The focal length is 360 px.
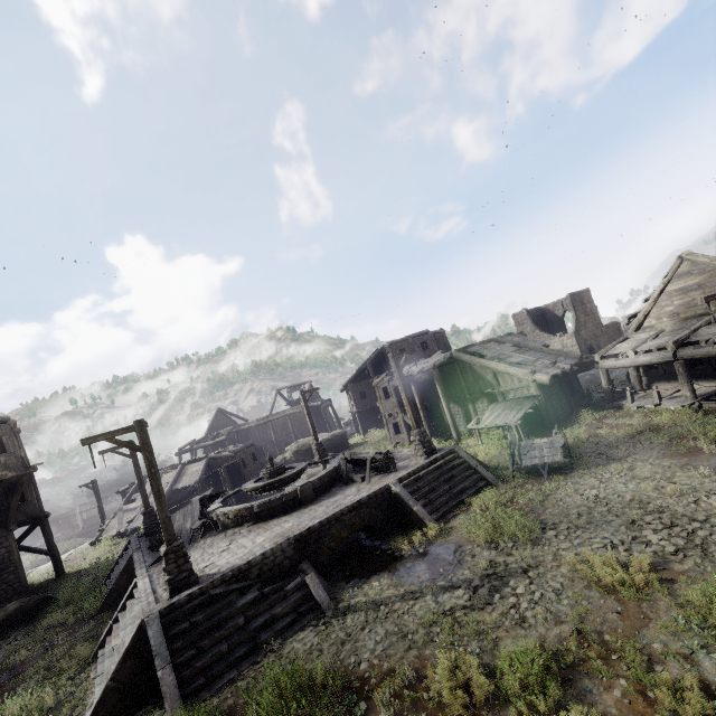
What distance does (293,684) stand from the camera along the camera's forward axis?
6.39m

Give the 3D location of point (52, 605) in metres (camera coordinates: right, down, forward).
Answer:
(-13.41, 10.86, 15.69)

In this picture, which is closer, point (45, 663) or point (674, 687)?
point (674, 687)

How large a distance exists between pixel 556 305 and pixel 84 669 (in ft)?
156

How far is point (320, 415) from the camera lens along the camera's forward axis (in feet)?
155

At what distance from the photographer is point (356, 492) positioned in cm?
1367

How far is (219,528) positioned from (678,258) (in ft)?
78.2

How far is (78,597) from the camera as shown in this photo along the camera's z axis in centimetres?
1619

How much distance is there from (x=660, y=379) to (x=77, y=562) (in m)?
37.3

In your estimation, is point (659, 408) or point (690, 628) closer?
point (690, 628)

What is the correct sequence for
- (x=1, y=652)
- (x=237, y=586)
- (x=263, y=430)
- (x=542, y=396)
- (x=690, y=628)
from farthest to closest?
(x=263, y=430), (x=542, y=396), (x=1, y=652), (x=237, y=586), (x=690, y=628)

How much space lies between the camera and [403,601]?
8.75 meters

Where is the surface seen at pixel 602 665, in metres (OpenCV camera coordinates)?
(3.82, 4.80, 5.60)

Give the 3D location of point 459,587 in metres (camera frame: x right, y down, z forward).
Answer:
(2.42, 5.49, 8.55)

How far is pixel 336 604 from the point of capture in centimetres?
952

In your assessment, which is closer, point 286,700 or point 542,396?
point 286,700

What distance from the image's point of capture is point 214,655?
27.1 feet

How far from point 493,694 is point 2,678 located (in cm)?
1535

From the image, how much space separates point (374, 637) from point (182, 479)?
27455 millimetres

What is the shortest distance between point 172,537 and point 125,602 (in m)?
3.67

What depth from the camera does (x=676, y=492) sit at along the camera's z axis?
949cm

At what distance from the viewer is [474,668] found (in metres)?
6.07

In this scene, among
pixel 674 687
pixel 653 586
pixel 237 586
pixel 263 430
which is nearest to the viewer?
pixel 674 687
